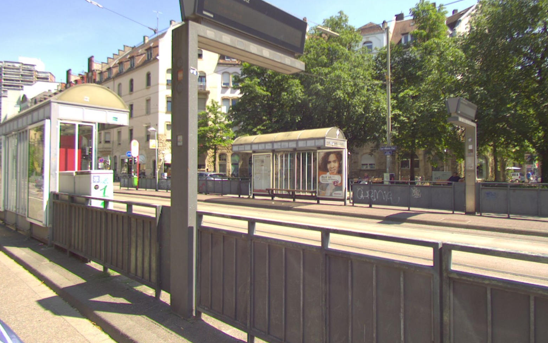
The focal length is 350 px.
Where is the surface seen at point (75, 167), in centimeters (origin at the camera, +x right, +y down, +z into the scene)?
(-370, -8, 669)

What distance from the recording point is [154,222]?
1030 centimetres

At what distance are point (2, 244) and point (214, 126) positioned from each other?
34.6 m

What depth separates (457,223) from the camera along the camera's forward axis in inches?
349

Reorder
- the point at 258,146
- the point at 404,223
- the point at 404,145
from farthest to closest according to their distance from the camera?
the point at 404,145 > the point at 258,146 > the point at 404,223

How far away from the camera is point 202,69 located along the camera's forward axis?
11.0ft

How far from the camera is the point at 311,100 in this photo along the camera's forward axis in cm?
2477

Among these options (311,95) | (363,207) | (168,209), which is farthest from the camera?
(311,95)

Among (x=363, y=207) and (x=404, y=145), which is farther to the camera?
(x=404, y=145)

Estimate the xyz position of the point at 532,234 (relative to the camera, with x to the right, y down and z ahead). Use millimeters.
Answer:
(5772, 1371, 7713)

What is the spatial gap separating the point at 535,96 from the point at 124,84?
4881 centimetres

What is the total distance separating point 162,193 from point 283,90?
13484mm

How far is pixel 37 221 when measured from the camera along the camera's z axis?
6555 mm

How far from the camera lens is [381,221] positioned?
1002cm

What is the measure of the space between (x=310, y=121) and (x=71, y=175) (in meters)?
23.0

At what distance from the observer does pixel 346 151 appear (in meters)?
13.3

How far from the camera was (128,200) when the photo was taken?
422 cm

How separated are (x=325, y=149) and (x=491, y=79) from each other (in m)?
12.9

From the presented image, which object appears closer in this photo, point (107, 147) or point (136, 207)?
point (136, 207)

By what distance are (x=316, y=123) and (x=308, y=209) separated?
58.3 ft

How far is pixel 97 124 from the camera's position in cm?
842

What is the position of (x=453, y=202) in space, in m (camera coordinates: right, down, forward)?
(5.53, 0.93, 10.67)

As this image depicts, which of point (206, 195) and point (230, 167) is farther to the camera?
point (230, 167)
